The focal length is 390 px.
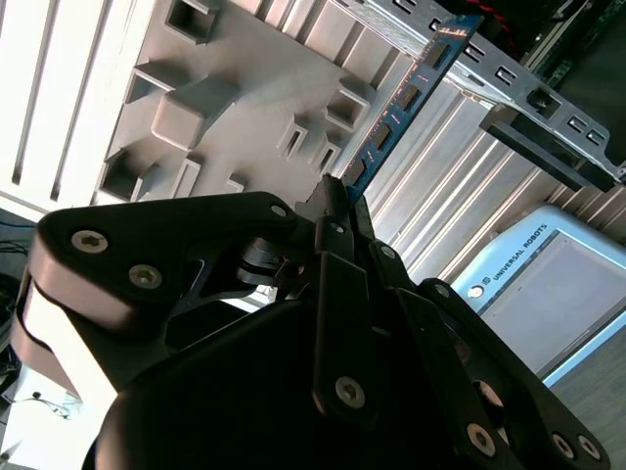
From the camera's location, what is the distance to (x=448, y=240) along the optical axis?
0.450m

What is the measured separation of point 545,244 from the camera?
0.417 metres

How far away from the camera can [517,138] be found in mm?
251

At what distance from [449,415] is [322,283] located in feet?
0.126

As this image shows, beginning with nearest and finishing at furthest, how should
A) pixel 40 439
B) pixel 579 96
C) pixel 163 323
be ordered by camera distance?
pixel 163 323, pixel 579 96, pixel 40 439

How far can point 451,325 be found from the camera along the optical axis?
11.2 cm

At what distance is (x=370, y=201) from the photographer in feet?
1.394

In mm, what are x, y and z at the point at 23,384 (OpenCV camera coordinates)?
(-1216, 643, 1617)

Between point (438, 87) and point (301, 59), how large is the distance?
132 mm

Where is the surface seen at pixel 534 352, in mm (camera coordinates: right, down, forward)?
(294, 158, 506)

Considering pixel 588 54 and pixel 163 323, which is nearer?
pixel 163 323

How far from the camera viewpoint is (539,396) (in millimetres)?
92

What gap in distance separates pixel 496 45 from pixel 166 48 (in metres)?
0.273

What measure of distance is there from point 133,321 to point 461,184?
1.315 feet

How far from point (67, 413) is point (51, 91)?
1824 millimetres

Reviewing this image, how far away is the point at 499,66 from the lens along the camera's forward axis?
197 millimetres

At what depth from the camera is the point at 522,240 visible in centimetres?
40.9

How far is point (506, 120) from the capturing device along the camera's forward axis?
236 millimetres

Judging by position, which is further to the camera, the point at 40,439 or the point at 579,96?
the point at 40,439

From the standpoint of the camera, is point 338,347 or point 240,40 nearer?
point 338,347

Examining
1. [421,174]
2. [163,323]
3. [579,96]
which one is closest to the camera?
[163,323]

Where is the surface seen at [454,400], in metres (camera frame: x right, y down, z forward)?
(0.028, 0.033, 0.076)

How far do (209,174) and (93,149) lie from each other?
121 millimetres
